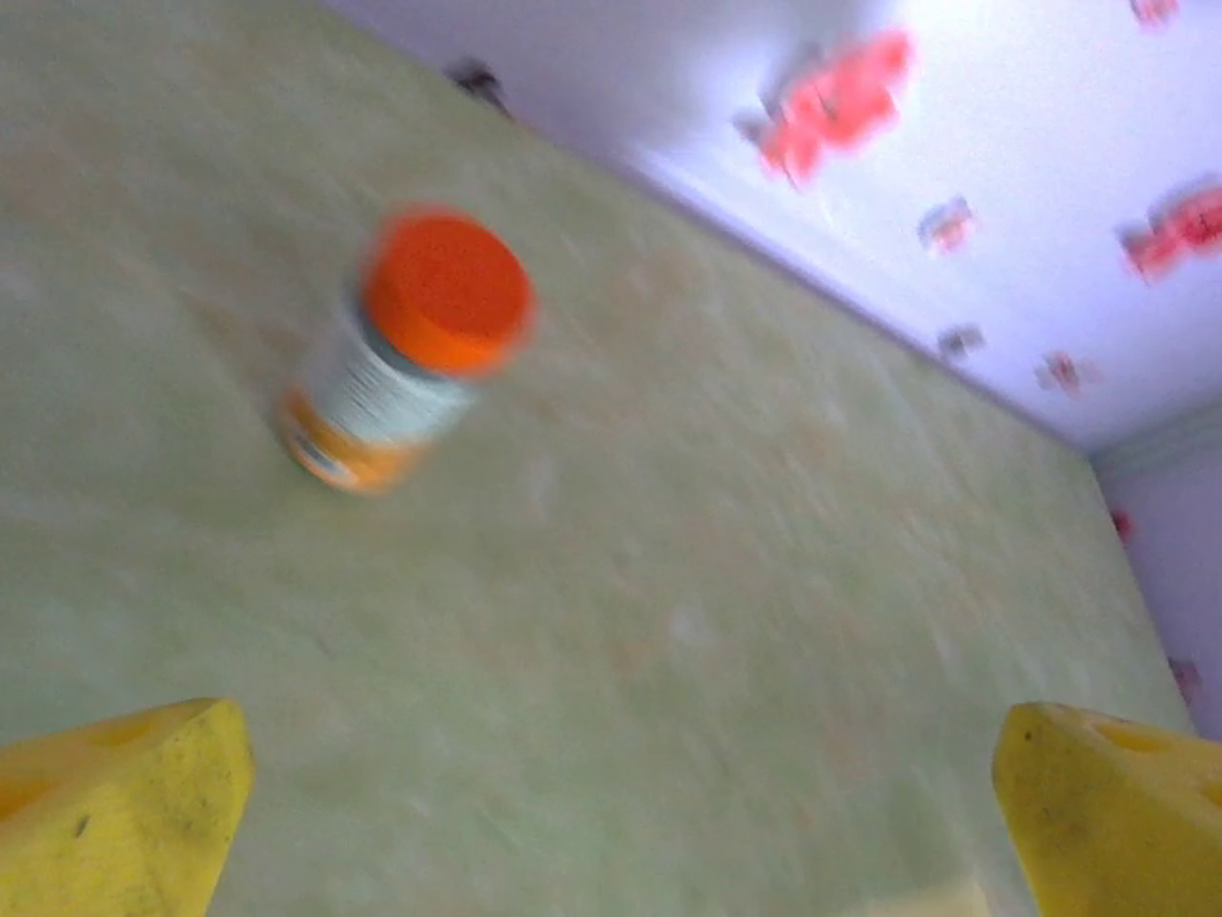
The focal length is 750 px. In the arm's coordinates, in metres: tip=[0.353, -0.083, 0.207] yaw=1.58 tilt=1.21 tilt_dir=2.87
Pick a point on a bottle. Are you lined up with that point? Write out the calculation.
Bottle: pixel (440, 316)
Spot straight below the gripper: (243, 844)
Error right in the image: about -0.007 m (measured parallel to the ground, though from here the point appears right of the landing spot)
Error up in the image: about 0.129 m
Image right, in the arm's axes = (cos(yaw), sin(yaw)) = (cos(1.58), sin(1.58)) = (-0.009, 1.000)
Image up, in the arm's axes = (-sin(yaw), cos(yaw)) = (-1.000, -0.009)
Move = error right * image right + error up * image up = -0.007 * (-0.009, 1.000) + 0.129 * (-1.000, -0.009) = (-0.129, -0.008) m
New position = tip + move = (0.353, -0.083) + (-0.129, -0.008) = (0.224, -0.091) m
Distance to move = sqrt((-0.129)^2 + (-0.008)^2) = 0.129 m
Lined up (within 0.02 m)? 0.129 >= 0.02, so no
